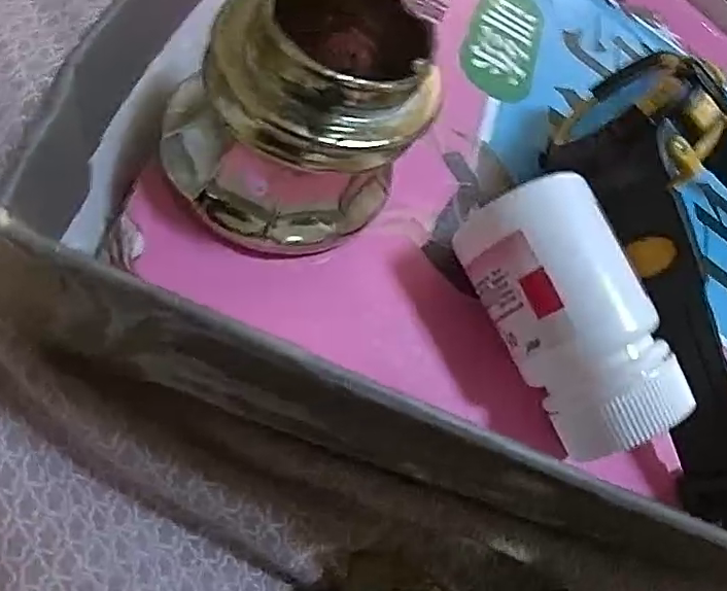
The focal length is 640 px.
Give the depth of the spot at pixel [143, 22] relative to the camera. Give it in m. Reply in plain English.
Approximately 0.087 m.

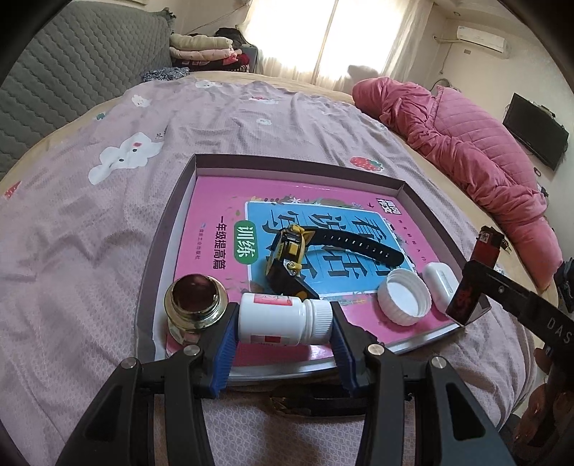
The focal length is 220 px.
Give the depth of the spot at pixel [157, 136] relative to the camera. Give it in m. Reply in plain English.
Approximately 0.297 m.

